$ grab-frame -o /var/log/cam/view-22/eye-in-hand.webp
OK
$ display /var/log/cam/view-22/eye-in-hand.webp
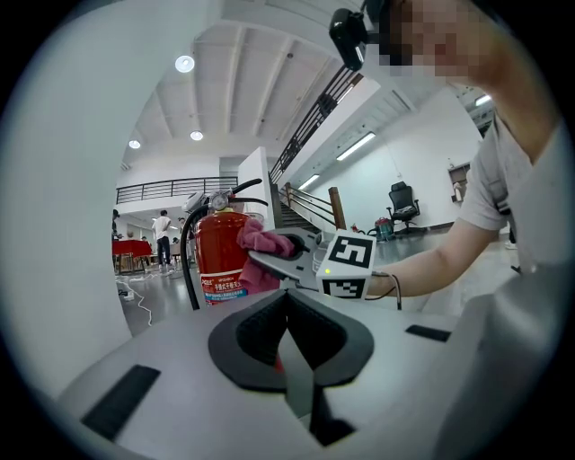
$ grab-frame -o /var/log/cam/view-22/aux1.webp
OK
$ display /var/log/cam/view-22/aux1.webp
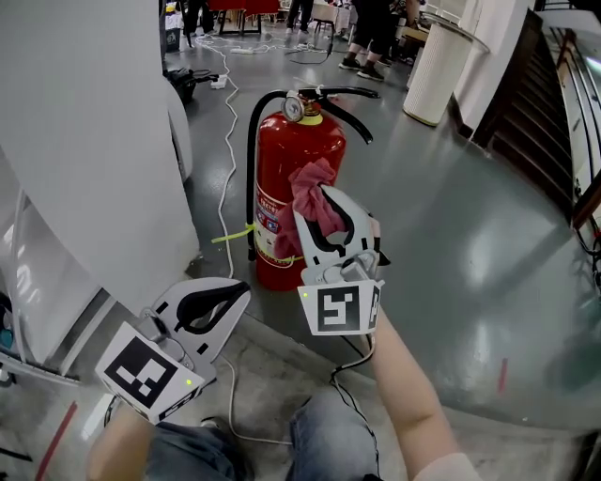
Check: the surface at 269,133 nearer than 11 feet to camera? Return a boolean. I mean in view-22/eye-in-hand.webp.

False

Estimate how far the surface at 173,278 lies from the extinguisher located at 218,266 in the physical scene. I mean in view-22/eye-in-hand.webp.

~7.3 feet

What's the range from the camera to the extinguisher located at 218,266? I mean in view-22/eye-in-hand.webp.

~0.7 feet

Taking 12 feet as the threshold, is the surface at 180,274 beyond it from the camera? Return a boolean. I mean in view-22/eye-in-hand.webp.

False

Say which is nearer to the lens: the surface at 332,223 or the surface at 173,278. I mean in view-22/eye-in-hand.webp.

The surface at 173,278

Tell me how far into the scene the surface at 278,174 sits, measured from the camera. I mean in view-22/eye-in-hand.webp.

~18.6 feet

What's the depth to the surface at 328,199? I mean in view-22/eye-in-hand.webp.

~15.2 feet

